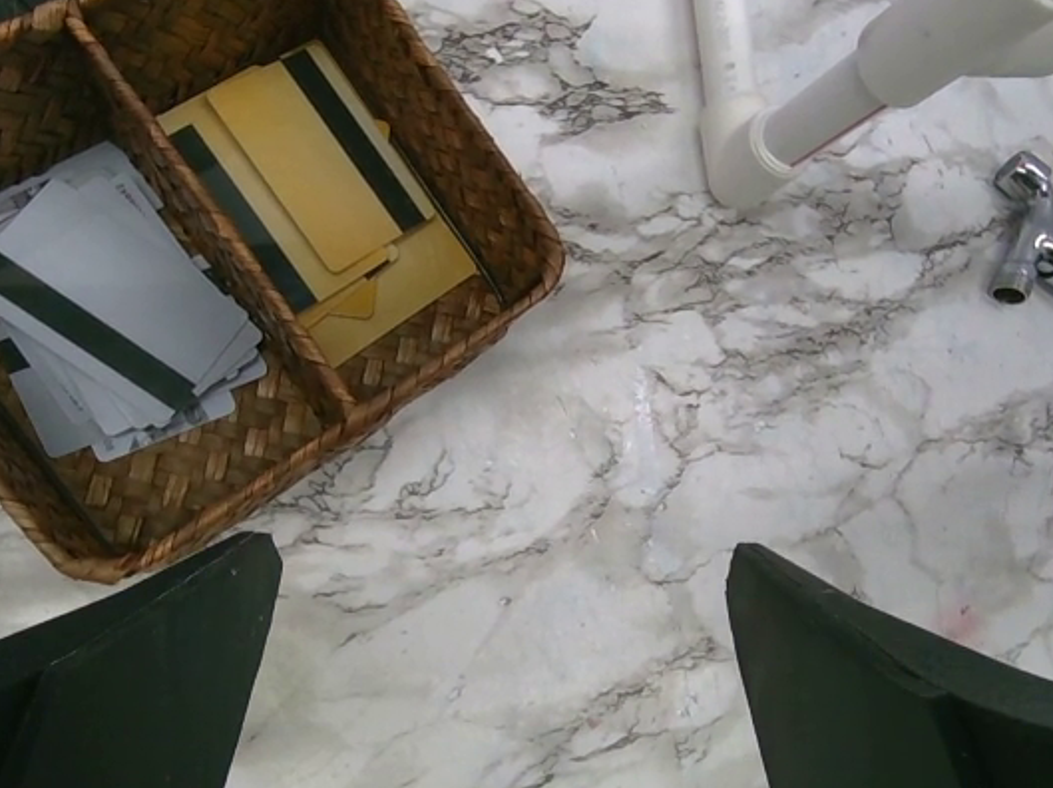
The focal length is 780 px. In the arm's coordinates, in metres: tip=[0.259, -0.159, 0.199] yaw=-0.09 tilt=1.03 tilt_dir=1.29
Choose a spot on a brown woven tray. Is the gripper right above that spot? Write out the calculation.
Brown woven tray: pixel (72, 76)
Spot straight below the gripper: (374, 561)
Gap right in the image: about -0.112 m
Gap up in the image: about 0.162 m
Image right, in the arm's axes = (cos(yaw), sin(yaw)) = (cos(-0.09), sin(-0.09)) = (0.996, -0.090)
Image up, in the arm's axes = (-sin(yaw), cos(yaw)) = (0.090, 0.996)
Move = gap right * image right + gap up * image up = -0.112 * (0.996, -0.090) + 0.162 * (0.090, 0.996) = (-0.097, 0.171) m
New position = tip + move = (0.259, -0.159) + (-0.097, 0.171) = (0.162, 0.012) m
Distance to move = sqrt((-0.097)^2 + 0.171^2) = 0.197 m
Lined up (within 0.02 m)? 0.197 >= 0.02, so no
